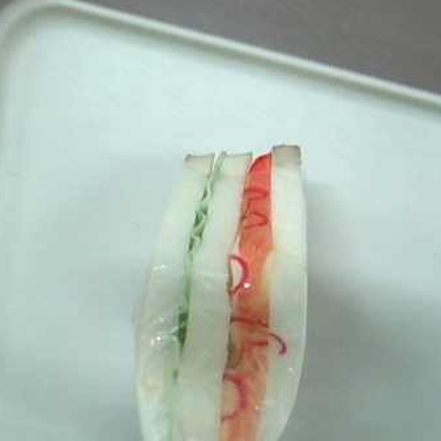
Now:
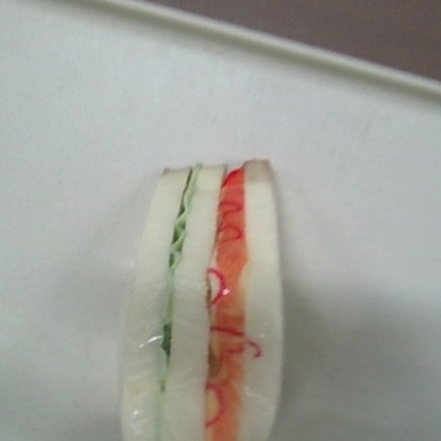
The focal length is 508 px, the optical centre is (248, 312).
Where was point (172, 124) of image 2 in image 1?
[309, 160]
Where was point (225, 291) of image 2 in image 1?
moved
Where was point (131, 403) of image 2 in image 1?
moved
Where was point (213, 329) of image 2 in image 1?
moved
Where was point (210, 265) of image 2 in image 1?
moved
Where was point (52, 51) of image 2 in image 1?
[207, 97]
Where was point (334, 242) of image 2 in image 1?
out of view
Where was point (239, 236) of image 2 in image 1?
moved
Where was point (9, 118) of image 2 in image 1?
[166, 154]
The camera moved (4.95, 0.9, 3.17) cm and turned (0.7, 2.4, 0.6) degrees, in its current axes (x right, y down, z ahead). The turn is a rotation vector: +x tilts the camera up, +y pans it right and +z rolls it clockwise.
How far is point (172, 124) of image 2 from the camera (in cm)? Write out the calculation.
Same point in image 1: (309, 160)
Lens distortion: small
With the camera's turn undone = (309, 160) rotated by (-0.7, -2.4, -0.6) degrees = (286, 167)
Disparity in x = 286 - 172 = 114 px
Pixels from centre = 286 - 248 = 38 px
Depth = (focal length × move right - pixels from centre × move ahead) / disparity = (508 × 4.95 - 38 × 3.17) / 114 = (2514.6 - 120.46) / 114 = 2394.14 / 114 = 21.0 cm
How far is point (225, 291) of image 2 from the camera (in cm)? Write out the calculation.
Same point in image 1: it moved, so can't triangulate
Estimated depth ≈ 15.4 cm
